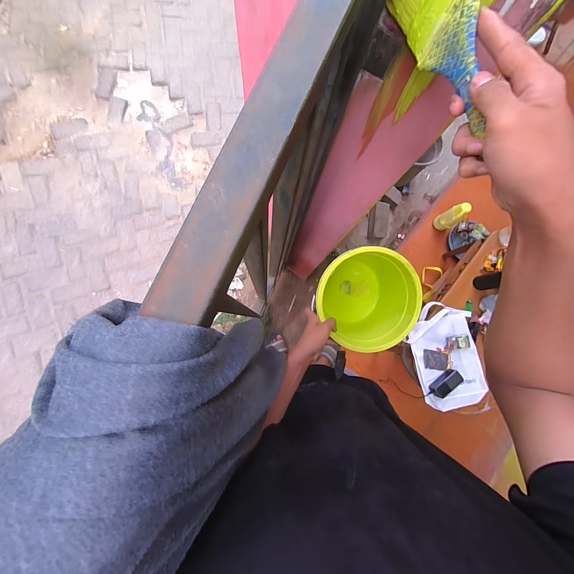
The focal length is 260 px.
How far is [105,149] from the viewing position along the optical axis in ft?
5.833

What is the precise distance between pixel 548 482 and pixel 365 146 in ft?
1.597

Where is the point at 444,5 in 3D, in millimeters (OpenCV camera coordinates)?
(136, -242, 220)

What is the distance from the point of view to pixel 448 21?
22.2 centimetres

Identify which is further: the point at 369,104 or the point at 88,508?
the point at 369,104

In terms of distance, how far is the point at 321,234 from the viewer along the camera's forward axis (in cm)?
89.3

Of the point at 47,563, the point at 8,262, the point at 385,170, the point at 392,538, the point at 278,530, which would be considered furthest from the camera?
the point at 8,262

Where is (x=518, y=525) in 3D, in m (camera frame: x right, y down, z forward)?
(0.179, 0.185, 0.198)

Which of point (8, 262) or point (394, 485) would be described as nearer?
point (394, 485)

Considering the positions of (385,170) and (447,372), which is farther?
(447,372)

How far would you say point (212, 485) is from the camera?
7.62 inches

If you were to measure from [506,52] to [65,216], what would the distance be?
2.218 meters

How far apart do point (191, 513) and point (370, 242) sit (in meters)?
1.599

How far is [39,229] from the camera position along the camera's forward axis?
1654mm

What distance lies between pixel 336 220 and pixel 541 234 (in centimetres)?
57.2

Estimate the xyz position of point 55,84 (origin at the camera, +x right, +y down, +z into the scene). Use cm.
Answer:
(-163.5, -143.0, 180.9)

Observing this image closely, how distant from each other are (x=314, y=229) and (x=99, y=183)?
1748 millimetres

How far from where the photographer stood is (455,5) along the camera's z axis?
21.3 cm

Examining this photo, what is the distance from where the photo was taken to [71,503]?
109 millimetres

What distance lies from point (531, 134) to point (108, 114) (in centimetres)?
245.7

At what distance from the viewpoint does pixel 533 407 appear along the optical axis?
10.60 inches

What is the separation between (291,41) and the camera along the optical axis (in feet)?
0.549

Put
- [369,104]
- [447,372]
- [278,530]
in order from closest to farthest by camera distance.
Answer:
[278,530]
[369,104]
[447,372]
